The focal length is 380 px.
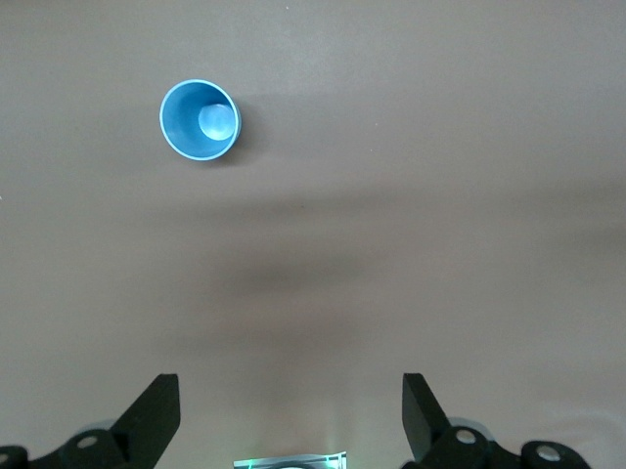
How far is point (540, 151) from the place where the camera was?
51.3 centimetres

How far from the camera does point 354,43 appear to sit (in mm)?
457

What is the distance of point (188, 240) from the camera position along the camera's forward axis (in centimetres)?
52.0

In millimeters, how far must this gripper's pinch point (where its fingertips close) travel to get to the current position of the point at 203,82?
324

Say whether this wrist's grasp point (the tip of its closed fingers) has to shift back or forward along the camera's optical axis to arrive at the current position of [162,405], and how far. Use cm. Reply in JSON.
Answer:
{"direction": "back", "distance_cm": 3.0}

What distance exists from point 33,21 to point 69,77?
2.49 inches

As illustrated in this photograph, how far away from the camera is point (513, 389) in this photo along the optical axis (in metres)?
0.639

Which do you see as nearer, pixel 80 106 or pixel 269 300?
pixel 80 106

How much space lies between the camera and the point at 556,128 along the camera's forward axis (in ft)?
1.654

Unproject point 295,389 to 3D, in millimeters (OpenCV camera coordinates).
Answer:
(-32, 243, 609)

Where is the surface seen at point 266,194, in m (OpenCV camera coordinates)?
(-0.066, -0.059, 0.508)

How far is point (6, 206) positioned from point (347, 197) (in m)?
0.447

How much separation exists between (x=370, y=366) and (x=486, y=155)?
361mm

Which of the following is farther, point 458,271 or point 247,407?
point 247,407

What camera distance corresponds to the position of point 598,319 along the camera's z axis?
0.606 m

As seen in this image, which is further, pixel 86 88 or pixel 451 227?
pixel 451 227

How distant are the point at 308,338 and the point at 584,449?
1.880ft

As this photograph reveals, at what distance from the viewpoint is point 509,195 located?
0.530 meters

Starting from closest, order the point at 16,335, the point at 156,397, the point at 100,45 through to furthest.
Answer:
the point at 156,397 → the point at 100,45 → the point at 16,335

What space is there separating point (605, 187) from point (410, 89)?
0.321 m

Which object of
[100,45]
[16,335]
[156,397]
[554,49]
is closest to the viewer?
[156,397]

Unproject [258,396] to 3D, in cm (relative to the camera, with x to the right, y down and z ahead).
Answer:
(-9.2, 25.4, 60.9)

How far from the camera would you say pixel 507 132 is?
502mm

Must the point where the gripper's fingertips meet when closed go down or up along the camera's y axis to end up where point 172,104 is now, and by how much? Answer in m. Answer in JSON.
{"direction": "up", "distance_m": 0.208}

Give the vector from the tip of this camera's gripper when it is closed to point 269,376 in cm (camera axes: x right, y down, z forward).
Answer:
(-6.3, 15.6, 43.3)

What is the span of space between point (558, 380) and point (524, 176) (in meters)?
0.371

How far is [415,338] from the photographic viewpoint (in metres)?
0.594
